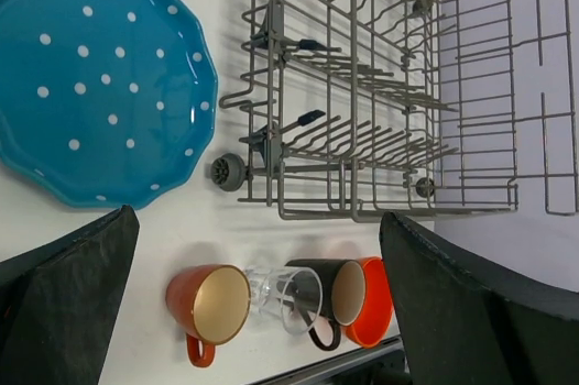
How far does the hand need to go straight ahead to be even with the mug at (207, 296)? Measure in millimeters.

58 millimeters along the approach axis.

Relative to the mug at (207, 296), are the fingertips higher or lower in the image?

In the image, the fingertips appear higher than the mug at (207, 296).

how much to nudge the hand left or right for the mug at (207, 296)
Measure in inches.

Roughly 1.9 inches to the left for the mug at (207, 296).

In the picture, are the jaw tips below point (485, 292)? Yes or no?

No.

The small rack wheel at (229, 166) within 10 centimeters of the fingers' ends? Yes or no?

No.

